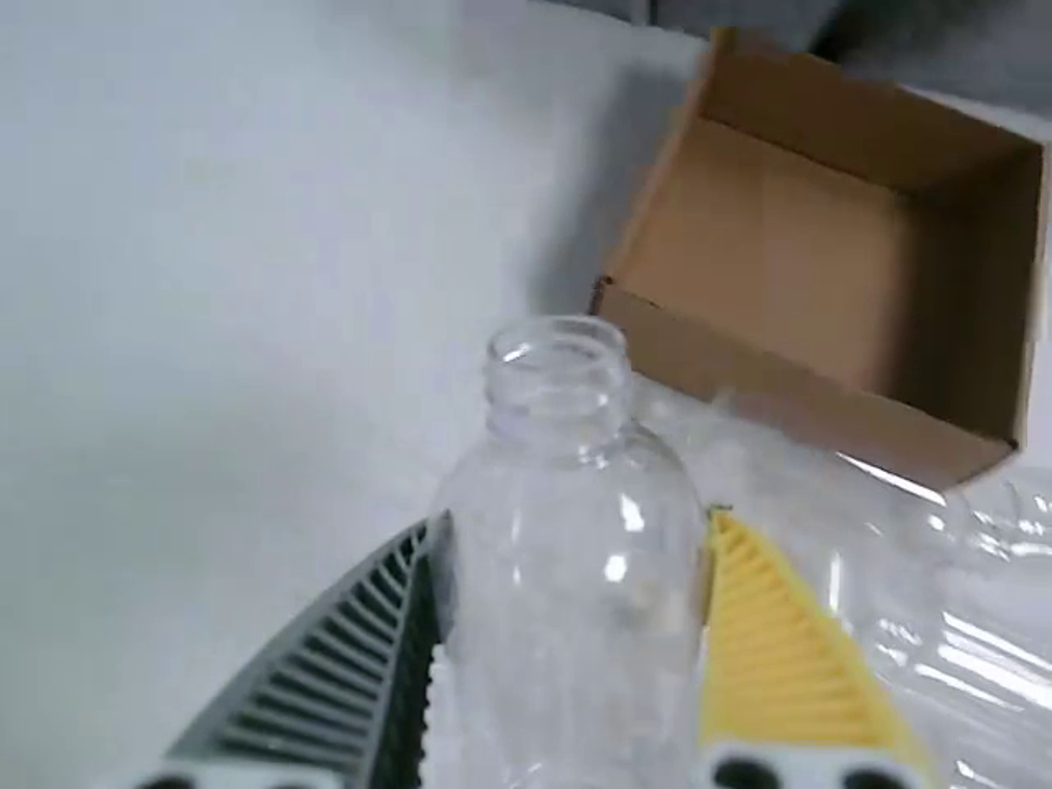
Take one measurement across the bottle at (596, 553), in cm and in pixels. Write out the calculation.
Actual size: about 4.2 cm
Endpoints: (434, 553), (699, 553)
Size in pixels = 699 - 434 = 265 px
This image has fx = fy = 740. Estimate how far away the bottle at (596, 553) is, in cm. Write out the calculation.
Distance = focal length * actual size / size in pixels = 740 * 4.2 / 265 = 11.7 cm
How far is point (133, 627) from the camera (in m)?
0.256
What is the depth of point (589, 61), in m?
0.395
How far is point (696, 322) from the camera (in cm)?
27.9
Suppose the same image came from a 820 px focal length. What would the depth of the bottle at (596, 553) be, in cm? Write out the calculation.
Distance = focal length * actual size / size in pixels = 820 * 4.2 / 265 = 13.0 cm
